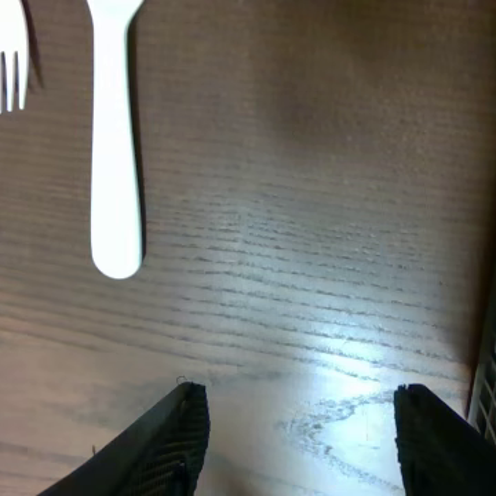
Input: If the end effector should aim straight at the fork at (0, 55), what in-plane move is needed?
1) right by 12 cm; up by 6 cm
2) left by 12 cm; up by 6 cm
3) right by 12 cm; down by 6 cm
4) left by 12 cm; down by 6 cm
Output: 2) left by 12 cm; up by 6 cm
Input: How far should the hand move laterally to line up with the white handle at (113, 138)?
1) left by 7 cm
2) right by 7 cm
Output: 1) left by 7 cm
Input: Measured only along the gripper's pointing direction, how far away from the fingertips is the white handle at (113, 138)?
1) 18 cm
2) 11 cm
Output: 2) 11 cm
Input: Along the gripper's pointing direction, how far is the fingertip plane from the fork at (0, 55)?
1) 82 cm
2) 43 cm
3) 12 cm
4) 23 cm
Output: 3) 12 cm
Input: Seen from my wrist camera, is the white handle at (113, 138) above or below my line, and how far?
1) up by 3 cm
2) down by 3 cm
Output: 1) up by 3 cm
